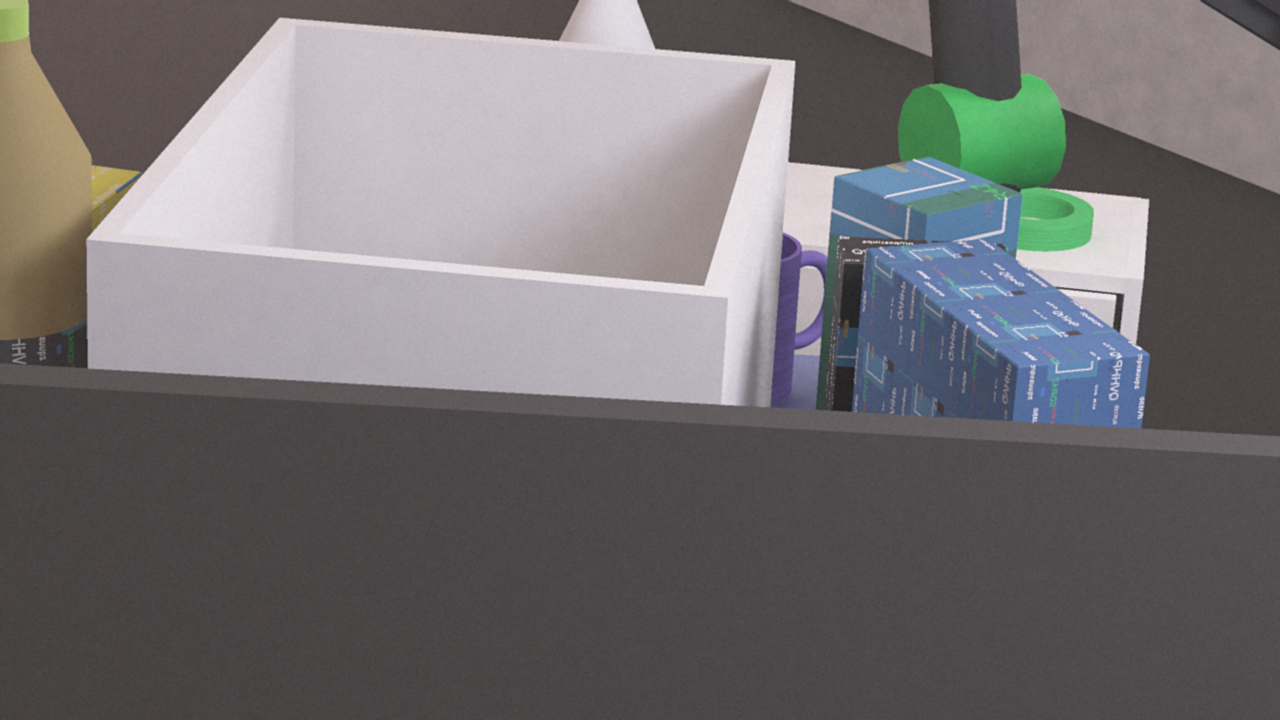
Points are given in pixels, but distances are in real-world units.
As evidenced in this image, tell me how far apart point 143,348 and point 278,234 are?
35.5 centimetres

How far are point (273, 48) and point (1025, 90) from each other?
444 millimetres

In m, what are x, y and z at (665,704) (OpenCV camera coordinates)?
(0.010, 0.132, 1.241)

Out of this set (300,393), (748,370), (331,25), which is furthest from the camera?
(331,25)

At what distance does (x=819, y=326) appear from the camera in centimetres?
198.3

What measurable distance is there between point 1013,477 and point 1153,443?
2.11 inches

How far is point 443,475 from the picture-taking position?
120.9cm

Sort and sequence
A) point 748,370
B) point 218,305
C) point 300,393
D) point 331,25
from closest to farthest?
point 300,393 < point 218,305 < point 748,370 < point 331,25

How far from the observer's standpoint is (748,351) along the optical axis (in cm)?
166.1

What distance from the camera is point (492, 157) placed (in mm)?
1873

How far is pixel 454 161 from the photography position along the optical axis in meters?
1.877

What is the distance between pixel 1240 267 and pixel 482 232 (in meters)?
3.195

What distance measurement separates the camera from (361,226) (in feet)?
6.229

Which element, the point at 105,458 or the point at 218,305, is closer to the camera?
the point at 105,458

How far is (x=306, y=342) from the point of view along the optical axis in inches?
59.30

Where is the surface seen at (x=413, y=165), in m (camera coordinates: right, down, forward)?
(-0.132, -0.113, 1.881)

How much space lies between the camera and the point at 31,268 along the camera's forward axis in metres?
1.546

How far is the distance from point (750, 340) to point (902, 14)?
437.6cm

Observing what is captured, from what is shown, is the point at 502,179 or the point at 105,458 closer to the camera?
the point at 105,458

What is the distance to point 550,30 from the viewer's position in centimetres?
596.3

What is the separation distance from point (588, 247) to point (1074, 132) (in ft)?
12.281

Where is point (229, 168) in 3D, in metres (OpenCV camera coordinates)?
(-0.219, -0.102, 1.725)

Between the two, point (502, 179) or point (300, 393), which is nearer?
point (300, 393)
